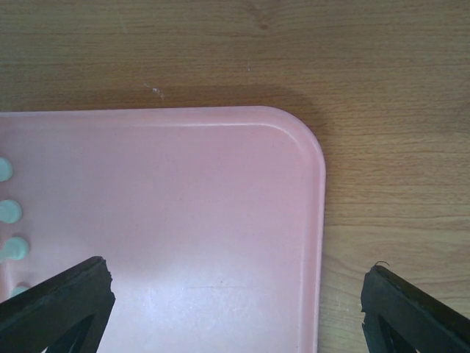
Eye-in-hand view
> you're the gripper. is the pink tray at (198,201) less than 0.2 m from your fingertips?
yes
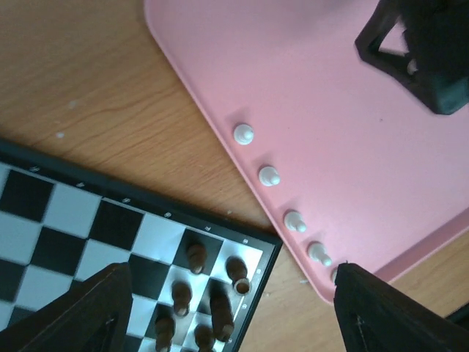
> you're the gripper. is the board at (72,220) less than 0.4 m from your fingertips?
yes
